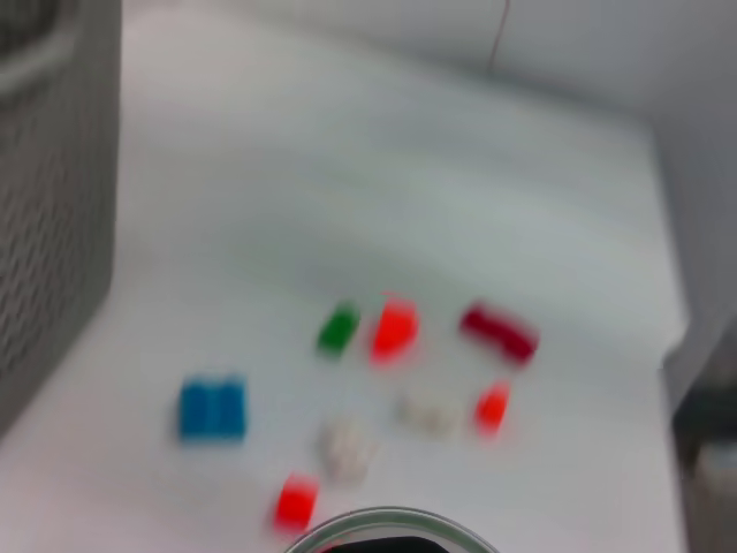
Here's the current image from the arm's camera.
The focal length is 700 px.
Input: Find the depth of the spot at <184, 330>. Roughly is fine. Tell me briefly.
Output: Roughly 40 cm.
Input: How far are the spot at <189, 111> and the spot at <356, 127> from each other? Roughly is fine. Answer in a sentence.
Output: It comes to 15 cm.
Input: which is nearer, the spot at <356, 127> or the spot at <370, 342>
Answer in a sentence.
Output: The spot at <370, 342> is closer.
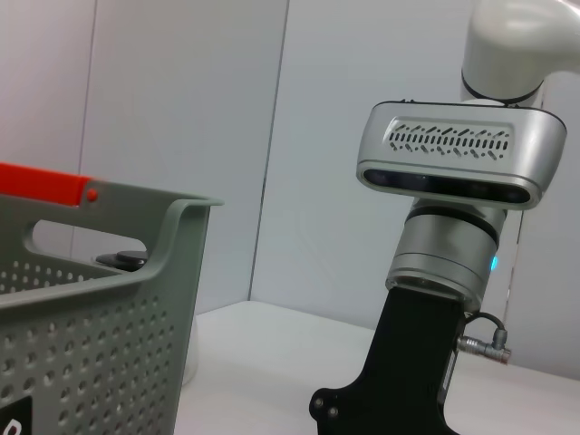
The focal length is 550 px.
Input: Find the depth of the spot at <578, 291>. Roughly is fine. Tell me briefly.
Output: Roughly 72 cm.
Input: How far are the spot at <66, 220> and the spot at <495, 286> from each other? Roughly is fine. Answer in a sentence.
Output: It comes to 58 cm.
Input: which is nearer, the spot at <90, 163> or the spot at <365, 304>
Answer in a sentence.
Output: The spot at <90, 163> is closer.
